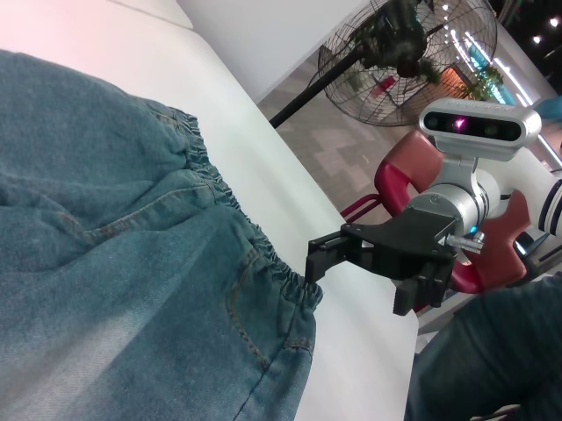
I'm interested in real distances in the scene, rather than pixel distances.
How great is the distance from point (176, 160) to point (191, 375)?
214 mm

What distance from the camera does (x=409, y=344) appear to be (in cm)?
68.8

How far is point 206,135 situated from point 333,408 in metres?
0.32

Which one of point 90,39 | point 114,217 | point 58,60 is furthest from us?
point 90,39

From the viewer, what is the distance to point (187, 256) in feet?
1.29

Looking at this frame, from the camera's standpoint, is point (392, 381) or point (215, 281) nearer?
point (215, 281)

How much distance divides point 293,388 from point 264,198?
0.28 m

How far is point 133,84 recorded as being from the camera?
0.55 metres

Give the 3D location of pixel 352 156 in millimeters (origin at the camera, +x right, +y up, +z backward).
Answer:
(470, 345, -3252)

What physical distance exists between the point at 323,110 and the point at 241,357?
10.358 feet

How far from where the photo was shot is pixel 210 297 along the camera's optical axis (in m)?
0.40

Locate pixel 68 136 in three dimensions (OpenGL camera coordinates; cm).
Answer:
(-15.2, 5.7, -39.6)

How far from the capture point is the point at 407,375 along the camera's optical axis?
0.62 meters

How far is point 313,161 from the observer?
258.6 cm

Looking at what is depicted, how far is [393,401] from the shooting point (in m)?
0.55

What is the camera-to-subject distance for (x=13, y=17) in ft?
1.47

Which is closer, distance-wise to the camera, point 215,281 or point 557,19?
point 215,281
